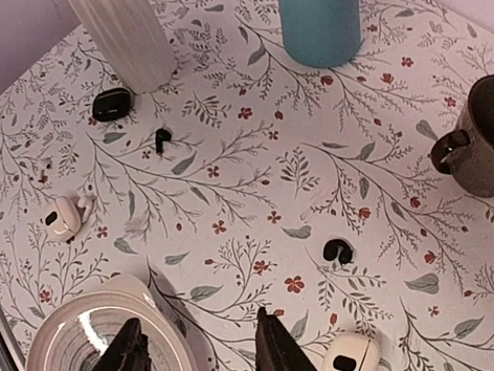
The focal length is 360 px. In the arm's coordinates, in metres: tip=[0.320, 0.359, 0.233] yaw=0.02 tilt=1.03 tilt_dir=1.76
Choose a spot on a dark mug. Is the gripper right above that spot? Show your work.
Dark mug: pixel (484, 153)
Going straight down, the gripper lands at: (274, 341)
Offset right in the image ~ 0.199 m
Offset up in the image ~ 0.108 m
Image right, in the arm's axes = (cos(yaw), sin(yaw)) = (cos(0.02), sin(0.02)) = (1.000, 0.020)
Image up, in the arm's axes = (-sin(yaw), cos(yaw)) = (-0.020, 1.000)
Move = offset right * image right + offset up * image up = 0.199 * (1.000, 0.020) + 0.108 * (-0.020, 1.000) = (0.197, 0.112) m
Target = tip + move = (0.320, 0.359) + (0.197, 0.112) = (0.517, 0.471) m
Length of the move = sqrt(0.197**2 + 0.112**2) = 0.227 m
Lined up (within 0.02 m)? 0.227 >= 0.02, so no
